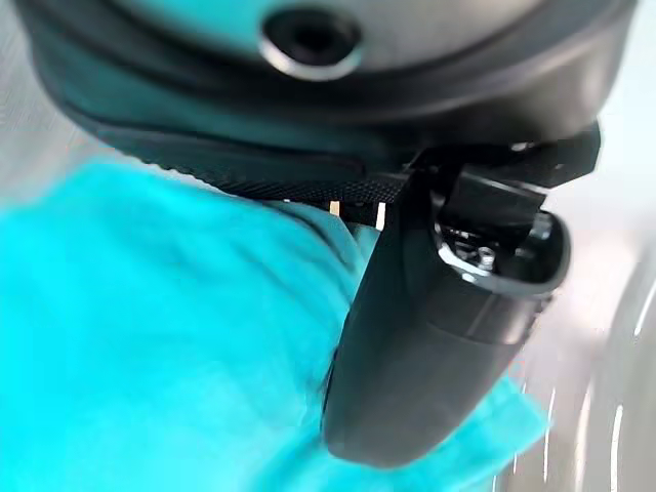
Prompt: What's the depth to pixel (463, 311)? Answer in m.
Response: 0.070 m.

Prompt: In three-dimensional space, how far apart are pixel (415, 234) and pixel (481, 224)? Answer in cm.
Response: 1.9 cm.

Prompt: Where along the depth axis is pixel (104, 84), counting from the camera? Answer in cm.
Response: 6.1 cm.

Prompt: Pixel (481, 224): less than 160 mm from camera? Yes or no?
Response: Yes.

